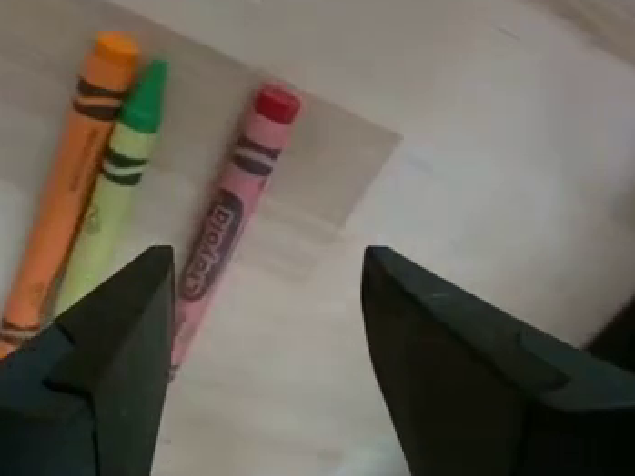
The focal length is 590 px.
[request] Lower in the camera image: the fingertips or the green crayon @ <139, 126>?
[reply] The fingertips.
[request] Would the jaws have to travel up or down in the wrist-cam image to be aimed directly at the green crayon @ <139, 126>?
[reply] Up.
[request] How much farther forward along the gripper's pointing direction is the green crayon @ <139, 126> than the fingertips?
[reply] About 0.8 inches.
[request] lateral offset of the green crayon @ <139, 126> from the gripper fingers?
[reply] Left by 1.1 inches.
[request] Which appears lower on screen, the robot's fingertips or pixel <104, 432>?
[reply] Pixel <104, 432>.
